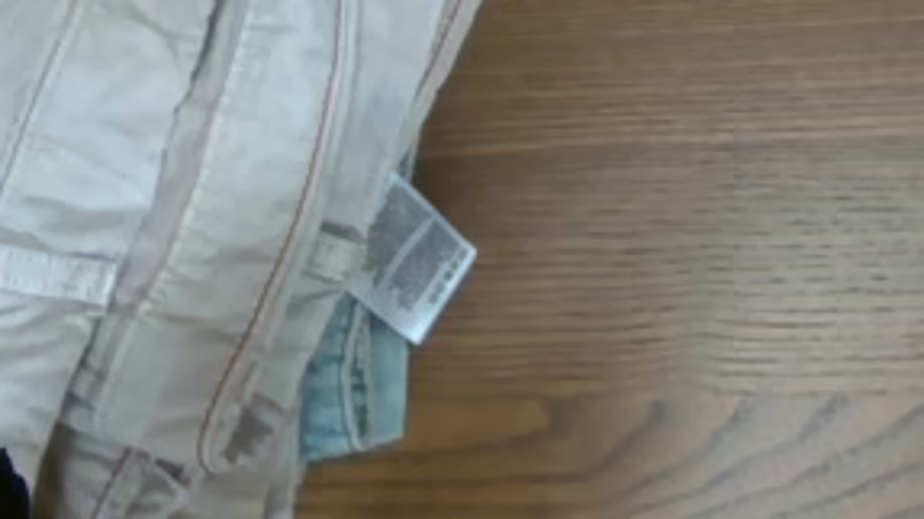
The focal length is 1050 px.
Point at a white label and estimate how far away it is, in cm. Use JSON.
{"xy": [416, 253], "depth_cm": 32.8}
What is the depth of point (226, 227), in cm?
28.8
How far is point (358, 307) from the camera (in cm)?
32.3
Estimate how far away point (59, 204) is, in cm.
28.8
